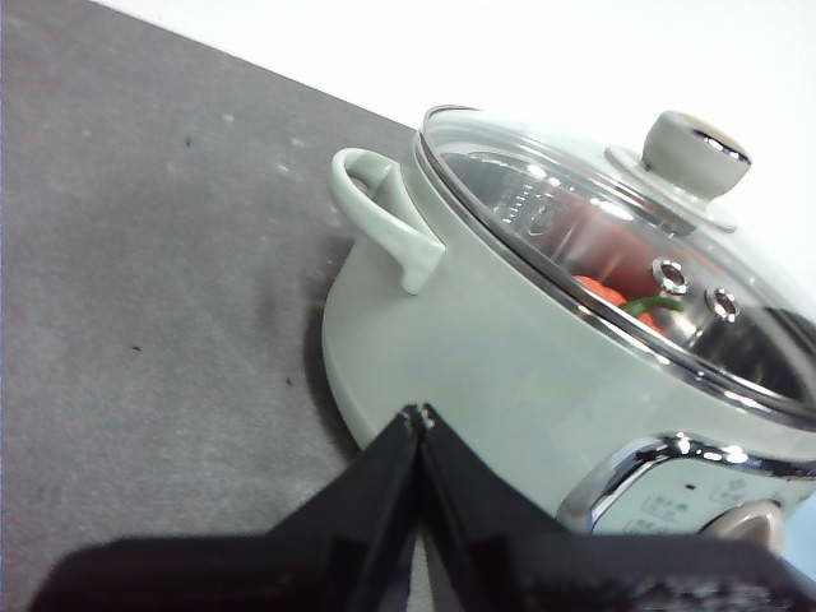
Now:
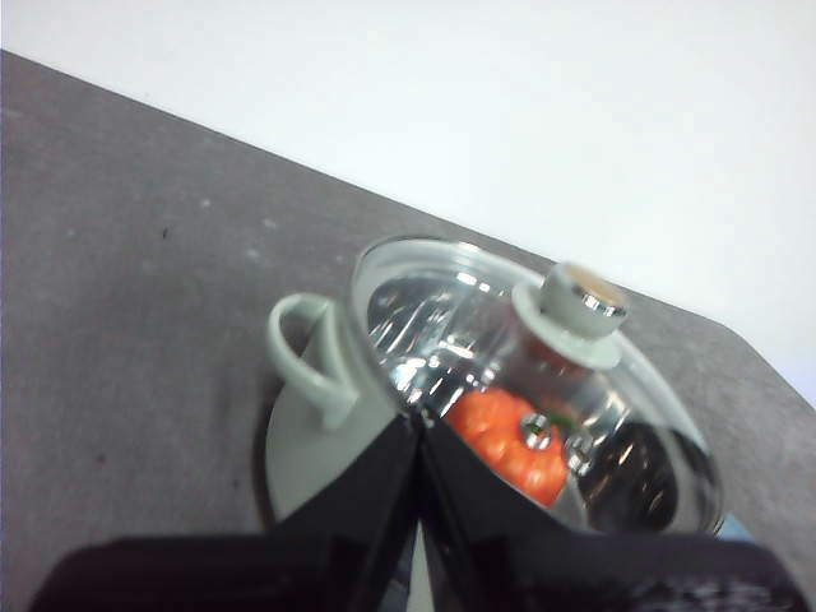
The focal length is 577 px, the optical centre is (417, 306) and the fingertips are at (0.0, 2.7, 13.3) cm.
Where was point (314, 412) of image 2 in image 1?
[392, 268]
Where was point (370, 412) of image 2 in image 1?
[464, 260]
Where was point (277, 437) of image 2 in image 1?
[338, 318]
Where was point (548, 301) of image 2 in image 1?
[657, 154]
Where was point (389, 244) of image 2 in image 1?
[450, 111]
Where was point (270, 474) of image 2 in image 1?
[332, 363]
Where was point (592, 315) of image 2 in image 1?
[714, 160]
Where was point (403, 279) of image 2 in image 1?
[467, 159]
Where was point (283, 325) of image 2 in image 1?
[348, 174]
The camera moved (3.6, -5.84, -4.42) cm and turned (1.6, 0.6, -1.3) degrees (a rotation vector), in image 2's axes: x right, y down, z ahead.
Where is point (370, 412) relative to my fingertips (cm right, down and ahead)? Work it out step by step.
In image 1: (464, 260)
Lens distortion: small
With the camera's turn undone = (464, 260) rotated by (-1.6, -0.6, 1.3) degrees = (459, 277)
Shift in y = 277 - 412 = -135 px
Pixels from centre = 277 - 306 = -29 px
Depth = (focal length · move down - pixels from centre · move ahead) / shift = (577 · (-5.84) - (-29) · (-4.42)) / (-135) = (-3369.68 - 128.18) / (-135) = -3497.86 / (-135) = 25.9 cm
Right of the camera = (x - centre x) · depth / focal length = (370 - 417) · 25.9 / 577 = -2.1 cm
Down from the camera = (y - centre y) · depth / focal length = (412 - 306) · 25.9 / 577 = 4.8 cm
Offset = (right, down, depth) - fingertips = (-2.1, 4.8, 25.9) - (0.0, 2.7, 13.3) = (-2.1, 2.1, 12.6) cm
Between the fingers? no
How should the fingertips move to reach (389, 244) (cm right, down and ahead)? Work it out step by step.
In image 1: (450, 111)
Lens distortion: small
With the camera's turn undone = (450, 111) rotated by (-1.6, -0.6, 1.3) degrees = (448, 130)
Shift in y = 130 - 244 = -114 px
Pixels from centre = 130 - 306 = -176 px
Depth = (focal length · move down - pixels from centre · move ahead) / shift = (577 · (-5.84) - (-176) · (-4.42)) / (-114) = (-3369.68 - 777.92) / (-114) = -4147.6 / (-114) = 36.4 cm
Right of the camera = (x - centre x) · depth / focal length = (389 - 417) · 36.4 / 577 = -1.8 cm
Down from the camera = (y - centre y) · depth / focal length = (244 - 306) · 36.4 / 577 = -3.9 cm
Offset = (right, down, depth) - fingertips = (-1.8, -3.9, 36.4) - (0.0, 2.7, 13.3) = (-1.8, -6.6, 23.1) cm
Between the fingers? no
